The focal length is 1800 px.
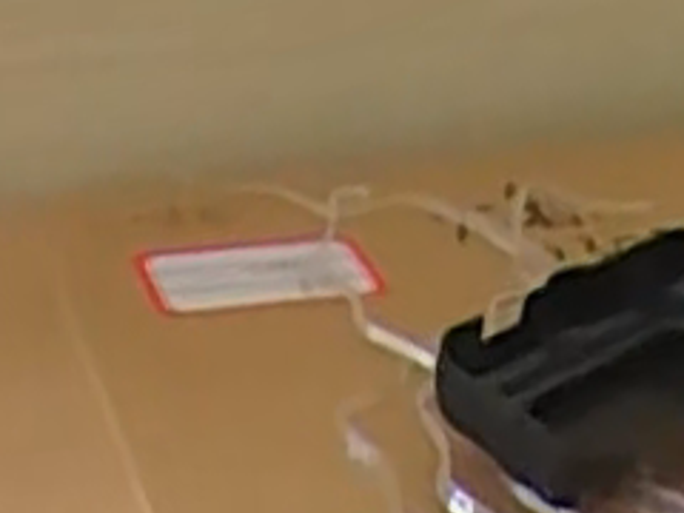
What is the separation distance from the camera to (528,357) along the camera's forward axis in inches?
17.16

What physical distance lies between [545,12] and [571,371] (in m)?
0.20

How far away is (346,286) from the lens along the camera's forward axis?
1.613 feet

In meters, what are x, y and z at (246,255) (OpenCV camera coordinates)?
(-0.027, 0.000, 0.513)

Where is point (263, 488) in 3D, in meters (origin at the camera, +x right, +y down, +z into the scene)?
(-0.018, 0.054, 0.420)

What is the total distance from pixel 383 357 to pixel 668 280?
79mm

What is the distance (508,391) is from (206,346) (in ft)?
0.30

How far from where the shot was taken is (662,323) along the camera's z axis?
1.522 feet

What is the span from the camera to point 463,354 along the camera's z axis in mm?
413

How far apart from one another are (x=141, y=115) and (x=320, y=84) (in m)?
0.06

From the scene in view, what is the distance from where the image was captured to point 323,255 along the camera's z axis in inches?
19.77

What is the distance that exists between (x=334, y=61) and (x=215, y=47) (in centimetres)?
3.9

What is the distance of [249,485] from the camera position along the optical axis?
422 mm

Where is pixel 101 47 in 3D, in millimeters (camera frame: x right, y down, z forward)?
(-73, -63, 544)

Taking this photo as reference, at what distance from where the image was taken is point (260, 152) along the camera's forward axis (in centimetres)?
57.4

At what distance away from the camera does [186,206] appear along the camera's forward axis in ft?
1.75

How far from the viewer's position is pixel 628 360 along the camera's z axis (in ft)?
1.50
